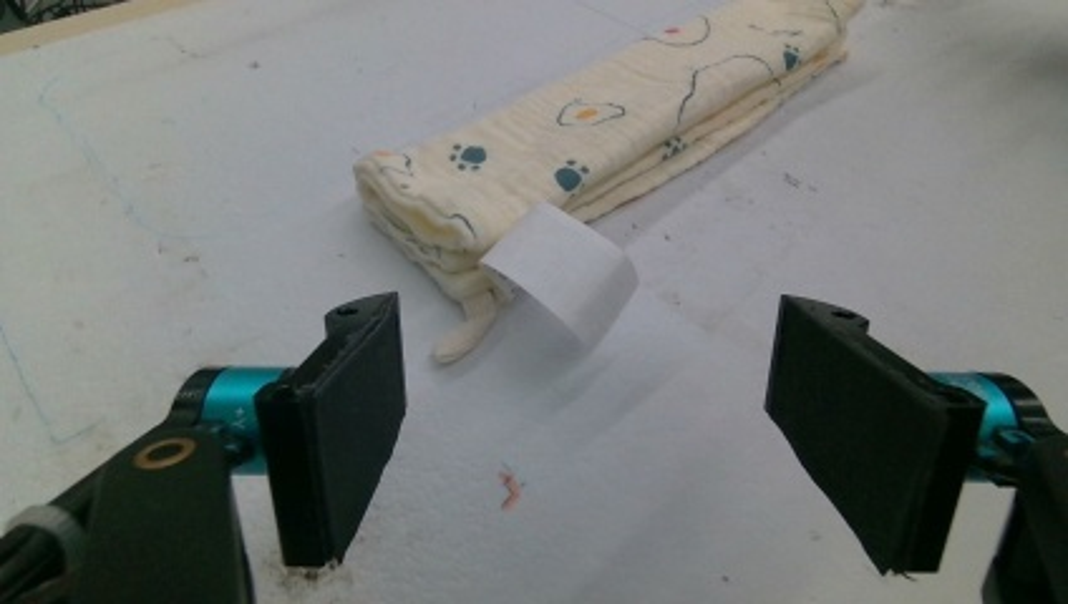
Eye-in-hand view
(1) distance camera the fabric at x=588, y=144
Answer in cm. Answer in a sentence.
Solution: The fabric at x=588, y=144 lies at roughly 21.6 cm from the camera.
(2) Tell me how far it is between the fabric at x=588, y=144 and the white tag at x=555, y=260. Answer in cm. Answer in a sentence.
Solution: The distance from the fabric at x=588, y=144 to the white tag at x=555, y=260 is 7.0 cm.
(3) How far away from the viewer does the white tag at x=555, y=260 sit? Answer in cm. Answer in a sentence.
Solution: The z-distance from the camera to the white tag at x=555, y=260 is 16.8 cm.
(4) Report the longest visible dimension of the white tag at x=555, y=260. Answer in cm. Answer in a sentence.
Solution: Based on the photo, the length of the white tag at x=555, y=260 is estimated at 4.3 cm.
